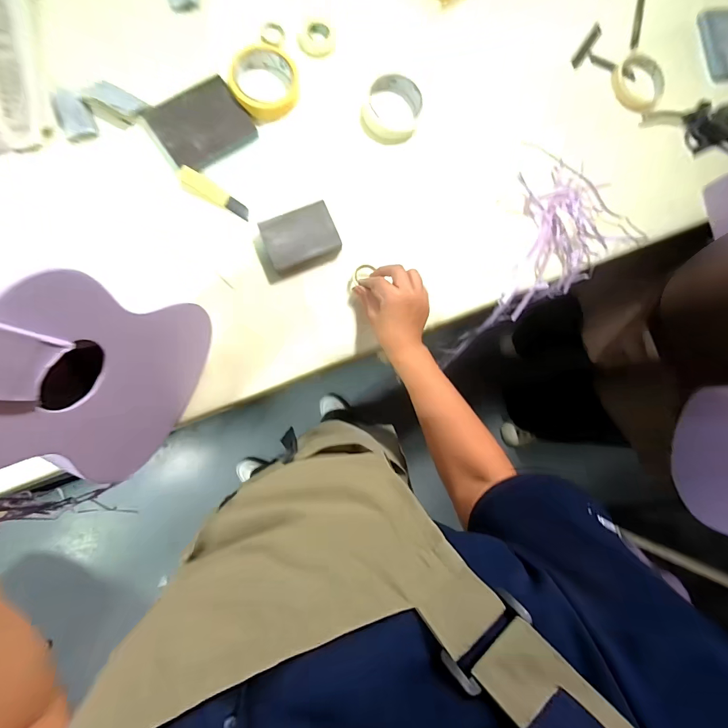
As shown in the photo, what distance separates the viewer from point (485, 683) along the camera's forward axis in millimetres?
139

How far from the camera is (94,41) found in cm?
50.7

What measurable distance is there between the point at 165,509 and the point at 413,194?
120.1 cm

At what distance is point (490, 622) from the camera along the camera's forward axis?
0.505ft

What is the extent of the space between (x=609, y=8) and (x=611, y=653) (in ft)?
2.963

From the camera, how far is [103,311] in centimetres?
28.9

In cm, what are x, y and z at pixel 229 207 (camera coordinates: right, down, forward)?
(-18.3, -21.3, 49.6)

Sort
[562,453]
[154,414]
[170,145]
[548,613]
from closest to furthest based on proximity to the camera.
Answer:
[548,613] → [154,414] → [170,145] → [562,453]

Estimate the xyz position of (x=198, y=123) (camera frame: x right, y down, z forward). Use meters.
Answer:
(-0.220, -0.319, 0.484)

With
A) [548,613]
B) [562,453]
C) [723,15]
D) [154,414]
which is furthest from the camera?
[562,453]

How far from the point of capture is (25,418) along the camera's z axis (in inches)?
10.14

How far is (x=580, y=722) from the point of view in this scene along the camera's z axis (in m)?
0.108

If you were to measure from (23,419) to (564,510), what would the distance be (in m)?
0.390

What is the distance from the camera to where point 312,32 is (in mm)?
528

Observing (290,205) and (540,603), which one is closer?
(540,603)

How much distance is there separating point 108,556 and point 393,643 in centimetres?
137.3

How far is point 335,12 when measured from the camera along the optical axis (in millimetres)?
543

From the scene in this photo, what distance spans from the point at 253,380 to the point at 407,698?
1.266 feet

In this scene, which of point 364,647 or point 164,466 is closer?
point 364,647

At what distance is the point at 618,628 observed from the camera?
15.7 centimetres

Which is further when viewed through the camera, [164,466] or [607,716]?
[164,466]

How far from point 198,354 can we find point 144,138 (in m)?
0.305

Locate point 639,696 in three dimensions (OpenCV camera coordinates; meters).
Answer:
(0.102, 0.122, 0.135)
